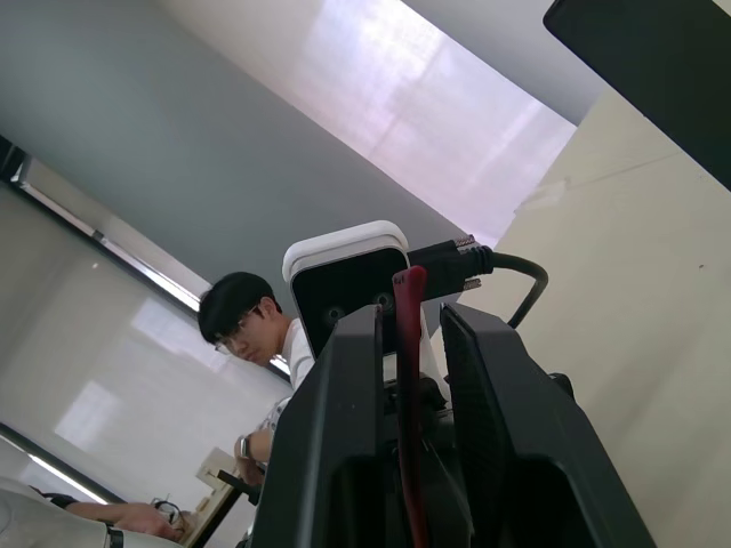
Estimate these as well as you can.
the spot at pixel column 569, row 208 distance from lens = 20in.
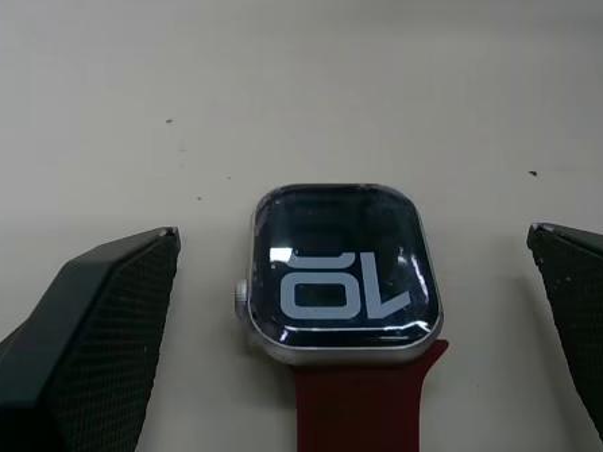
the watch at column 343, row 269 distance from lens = 4in.
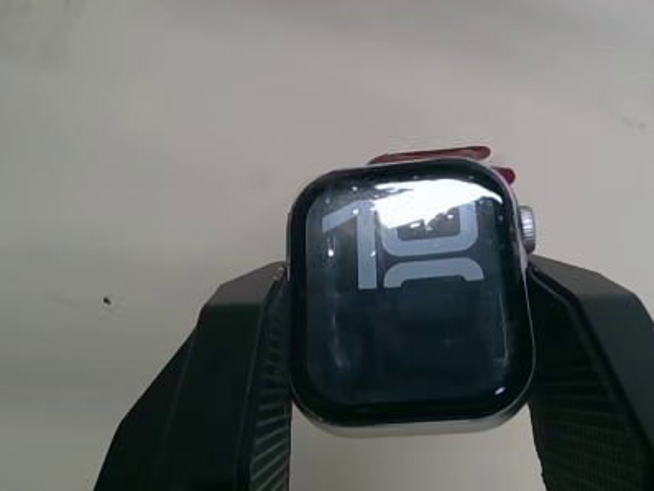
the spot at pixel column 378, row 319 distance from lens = 3in.
